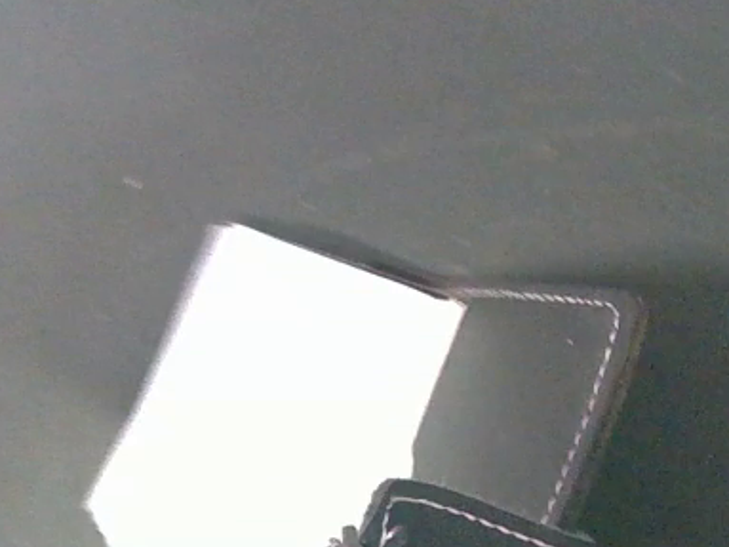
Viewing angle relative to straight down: 33 deg
